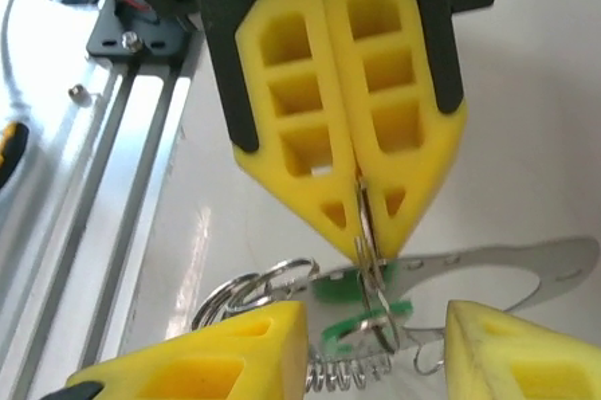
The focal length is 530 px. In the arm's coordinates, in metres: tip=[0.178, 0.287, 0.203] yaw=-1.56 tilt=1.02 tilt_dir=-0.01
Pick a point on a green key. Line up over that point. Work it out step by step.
Green key: pixel (336, 286)
Where the gripper would land: (375, 341)
Error right in the image ≈ -0.008 m
Error up in the image ≈ 0.010 m
Image right, in the arm's axes = (cos(yaw), sin(yaw)) = (cos(-1.56), sin(-1.56)) = (0.011, -1.000)
Image up, in the arm's axes = (-sin(yaw), cos(yaw)) = (1.000, 0.011)
Move = error right × image right + error up × image up = -0.008 × (0.011, -1.000) + 0.010 × (1.000, 0.011) = (0.010, 0.008) m
Goal = tip + move = (0.178, 0.287) + (0.010, 0.008) = (0.188, 0.295) m
Distance to move = √(0.010² + 0.008²) = 0.013 m
Lined up before moving (within 0.02 m)? 0.013 < 0.02, so yes
